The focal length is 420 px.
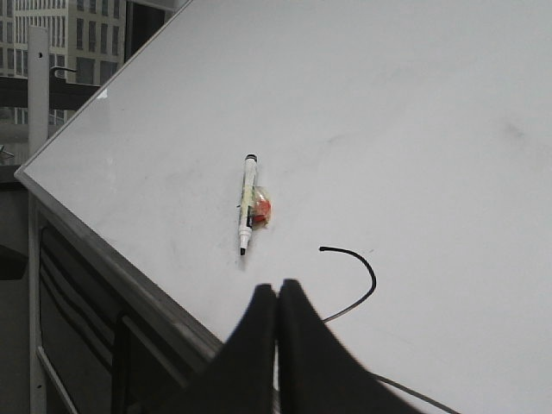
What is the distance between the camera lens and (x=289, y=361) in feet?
0.274

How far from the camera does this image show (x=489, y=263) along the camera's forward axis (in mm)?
329

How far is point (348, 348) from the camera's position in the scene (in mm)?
340

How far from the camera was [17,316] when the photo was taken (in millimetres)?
1026

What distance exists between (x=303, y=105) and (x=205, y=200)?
7.02 inches

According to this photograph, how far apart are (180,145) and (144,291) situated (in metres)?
0.246

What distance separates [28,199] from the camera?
3.193 feet

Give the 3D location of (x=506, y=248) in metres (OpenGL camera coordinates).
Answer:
(0.175, -0.039, -0.329)

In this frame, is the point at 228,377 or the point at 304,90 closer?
the point at 228,377

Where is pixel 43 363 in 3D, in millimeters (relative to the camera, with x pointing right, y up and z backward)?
(-563, -395, -1016)

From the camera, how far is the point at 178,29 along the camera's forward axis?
0.949m

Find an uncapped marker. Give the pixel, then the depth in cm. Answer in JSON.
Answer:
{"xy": [249, 203], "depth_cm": 46.2}

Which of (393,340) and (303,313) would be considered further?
(393,340)

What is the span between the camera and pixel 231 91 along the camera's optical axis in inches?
26.29

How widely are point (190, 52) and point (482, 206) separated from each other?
66.0 centimetres

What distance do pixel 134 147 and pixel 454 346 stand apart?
1.913 ft

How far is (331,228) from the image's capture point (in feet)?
1.371

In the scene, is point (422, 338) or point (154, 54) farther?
point (154, 54)
